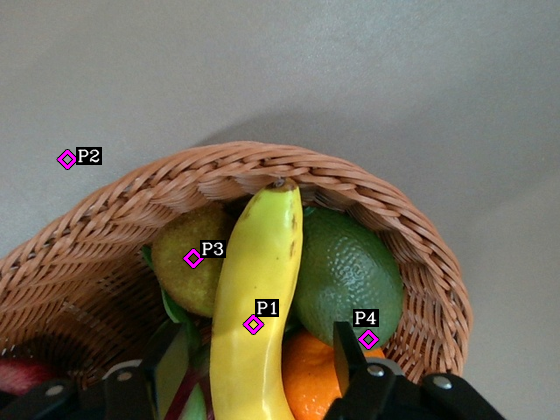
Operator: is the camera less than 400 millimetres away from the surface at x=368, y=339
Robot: yep
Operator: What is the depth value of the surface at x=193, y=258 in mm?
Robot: roughly 185 millimetres
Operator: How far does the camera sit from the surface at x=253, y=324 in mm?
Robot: roughly 155 millimetres
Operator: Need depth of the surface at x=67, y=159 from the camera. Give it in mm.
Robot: roughly 221 millimetres
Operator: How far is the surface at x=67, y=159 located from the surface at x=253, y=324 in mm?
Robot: roughly 167 millimetres
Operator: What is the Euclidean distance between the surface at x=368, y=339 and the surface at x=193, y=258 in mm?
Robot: roughly 105 millimetres
